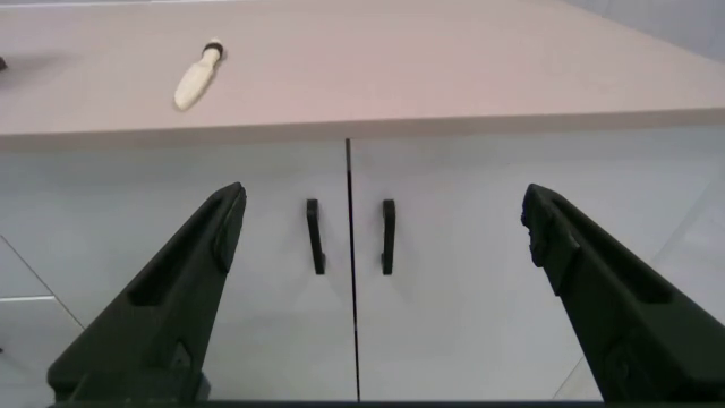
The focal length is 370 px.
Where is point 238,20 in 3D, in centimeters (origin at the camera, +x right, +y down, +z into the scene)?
(-18.6, -27.9, 56.4)

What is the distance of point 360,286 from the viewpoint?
48.4cm

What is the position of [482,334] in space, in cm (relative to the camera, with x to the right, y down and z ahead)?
(18.8, 20.4, 56.4)

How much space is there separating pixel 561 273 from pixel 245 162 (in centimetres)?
31.8

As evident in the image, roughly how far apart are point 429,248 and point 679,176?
0.877 ft

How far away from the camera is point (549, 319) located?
54.0 centimetres

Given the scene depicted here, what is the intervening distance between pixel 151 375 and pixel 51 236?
0.478m

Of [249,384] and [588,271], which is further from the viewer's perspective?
[249,384]

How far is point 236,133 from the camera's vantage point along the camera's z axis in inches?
12.88

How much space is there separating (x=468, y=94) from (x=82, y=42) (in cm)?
53.0

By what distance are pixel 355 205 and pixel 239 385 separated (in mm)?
507

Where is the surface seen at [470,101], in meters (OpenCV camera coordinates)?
(0.104, -0.095, 0.345)

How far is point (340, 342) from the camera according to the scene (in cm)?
58.3

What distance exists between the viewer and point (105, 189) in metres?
0.376

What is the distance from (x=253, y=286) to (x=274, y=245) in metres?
0.089

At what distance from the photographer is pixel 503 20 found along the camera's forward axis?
1.714ft

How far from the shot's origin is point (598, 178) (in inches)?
14.86

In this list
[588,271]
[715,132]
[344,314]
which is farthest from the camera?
[344,314]

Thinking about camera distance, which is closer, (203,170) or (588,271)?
(588,271)

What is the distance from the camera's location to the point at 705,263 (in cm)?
47.8

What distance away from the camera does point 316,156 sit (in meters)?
0.359

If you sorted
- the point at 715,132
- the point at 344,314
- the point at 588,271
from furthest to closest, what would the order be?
the point at 344,314 → the point at 715,132 → the point at 588,271

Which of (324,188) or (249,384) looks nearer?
(324,188)
